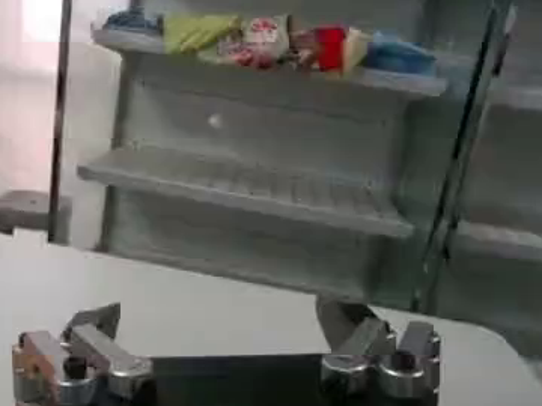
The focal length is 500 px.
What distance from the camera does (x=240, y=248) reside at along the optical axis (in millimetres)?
1690

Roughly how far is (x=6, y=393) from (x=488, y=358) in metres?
0.486

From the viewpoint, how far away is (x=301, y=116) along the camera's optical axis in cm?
161.0

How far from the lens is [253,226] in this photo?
5.473 ft

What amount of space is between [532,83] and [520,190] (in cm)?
26.3

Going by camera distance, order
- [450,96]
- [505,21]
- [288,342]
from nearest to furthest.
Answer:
[288,342] → [505,21] → [450,96]

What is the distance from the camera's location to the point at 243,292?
0.602 metres

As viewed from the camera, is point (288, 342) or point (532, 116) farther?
point (532, 116)

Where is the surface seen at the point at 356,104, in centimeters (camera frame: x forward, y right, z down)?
(159.6, 25.8, -30.5)

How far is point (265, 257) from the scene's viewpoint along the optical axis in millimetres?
1691

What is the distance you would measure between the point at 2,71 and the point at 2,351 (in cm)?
180.8

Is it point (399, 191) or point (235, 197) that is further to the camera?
point (399, 191)

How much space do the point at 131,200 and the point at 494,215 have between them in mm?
1097

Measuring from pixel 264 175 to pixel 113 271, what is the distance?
1005 millimetres

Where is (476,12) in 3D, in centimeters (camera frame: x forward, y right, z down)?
(117.7, 45.4, -42.5)

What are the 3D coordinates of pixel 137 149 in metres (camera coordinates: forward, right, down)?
(1.601, -0.440, -0.175)

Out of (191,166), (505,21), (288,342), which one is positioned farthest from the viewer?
(191,166)

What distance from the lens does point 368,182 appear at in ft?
5.417

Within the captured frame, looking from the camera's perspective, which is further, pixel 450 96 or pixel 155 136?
pixel 155 136

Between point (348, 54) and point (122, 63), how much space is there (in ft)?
2.488

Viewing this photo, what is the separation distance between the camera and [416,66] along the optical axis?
1267 mm

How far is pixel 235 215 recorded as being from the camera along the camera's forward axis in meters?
1.662

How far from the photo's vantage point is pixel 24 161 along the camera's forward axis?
194.1cm
